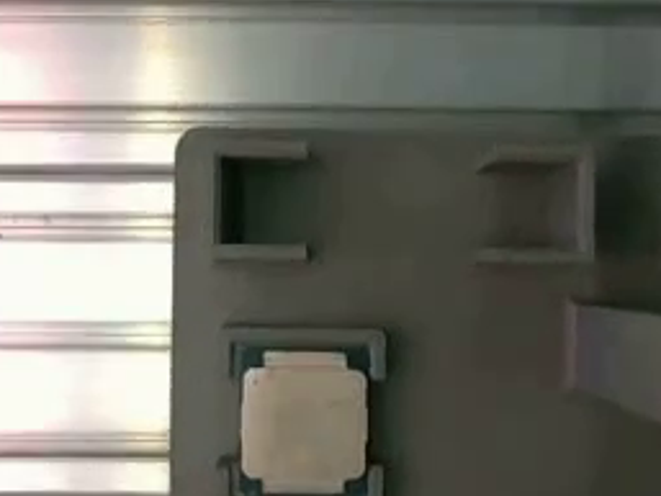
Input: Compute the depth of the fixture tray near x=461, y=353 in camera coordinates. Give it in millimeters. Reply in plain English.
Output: Roughly 365 mm.
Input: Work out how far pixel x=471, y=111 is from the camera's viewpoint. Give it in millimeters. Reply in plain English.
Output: Roughly 373 mm from the viewpoint.
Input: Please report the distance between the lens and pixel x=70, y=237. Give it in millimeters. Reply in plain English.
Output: Approximately 369 mm.
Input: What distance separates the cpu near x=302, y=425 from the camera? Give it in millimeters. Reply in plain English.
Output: Depth: 349 mm.
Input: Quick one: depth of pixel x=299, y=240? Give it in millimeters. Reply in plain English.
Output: 363 mm from the camera.
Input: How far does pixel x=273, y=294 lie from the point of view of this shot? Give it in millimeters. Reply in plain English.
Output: It's roughly 363 mm from the lens.
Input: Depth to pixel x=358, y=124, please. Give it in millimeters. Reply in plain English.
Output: Pixel x=358, y=124 sits about 372 mm away.
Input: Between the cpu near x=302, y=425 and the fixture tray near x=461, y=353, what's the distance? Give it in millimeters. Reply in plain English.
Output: Looks like 63 mm.
